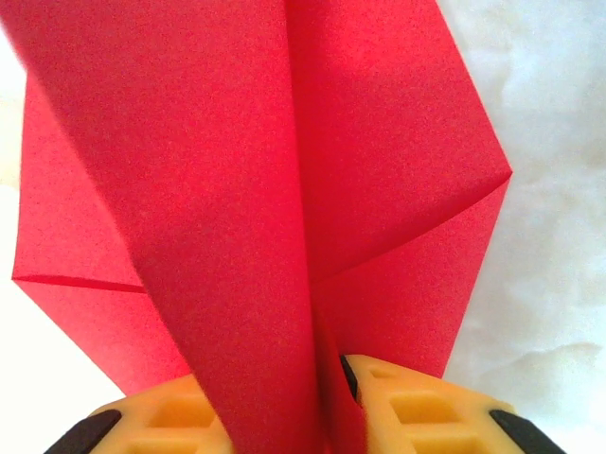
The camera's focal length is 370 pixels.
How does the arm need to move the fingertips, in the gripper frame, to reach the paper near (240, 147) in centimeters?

left by 1.0 centimeters, then up by 6.0 centimeters, then back by 1.4 centimeters

